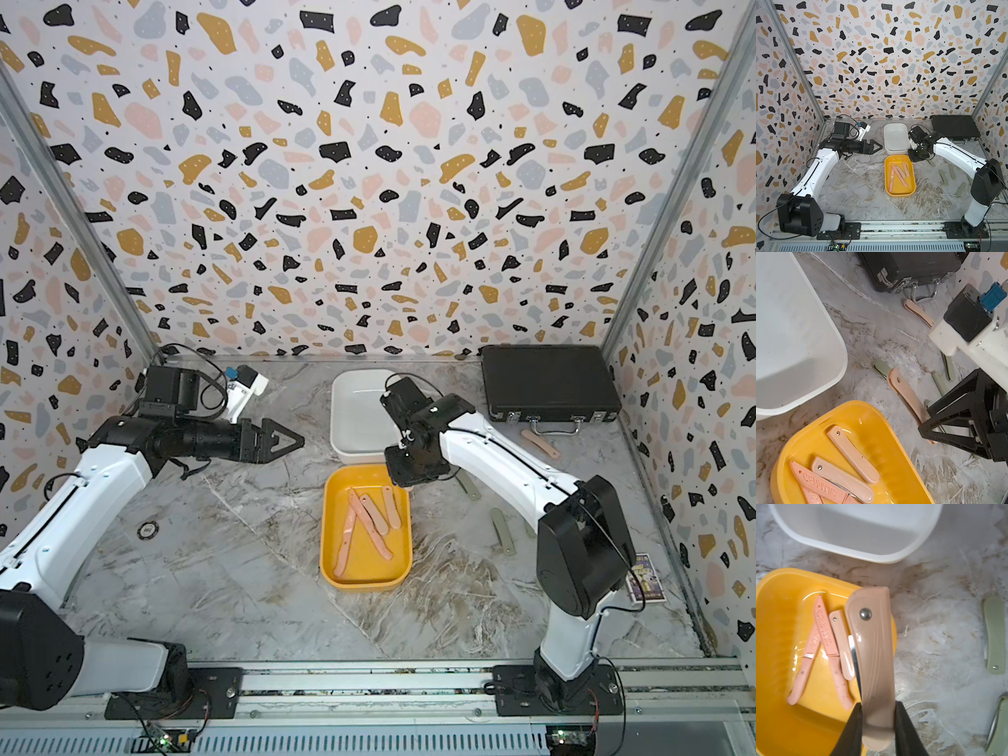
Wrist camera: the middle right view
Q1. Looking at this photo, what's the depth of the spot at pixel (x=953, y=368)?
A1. 61.2 cm

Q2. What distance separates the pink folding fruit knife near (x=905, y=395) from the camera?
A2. 47.1 cm

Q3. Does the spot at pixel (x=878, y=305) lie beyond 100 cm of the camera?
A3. no

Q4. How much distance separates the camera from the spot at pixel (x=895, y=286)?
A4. 54.2 cm

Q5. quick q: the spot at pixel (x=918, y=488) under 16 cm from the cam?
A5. no

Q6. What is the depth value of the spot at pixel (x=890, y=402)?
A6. 45.3 cm

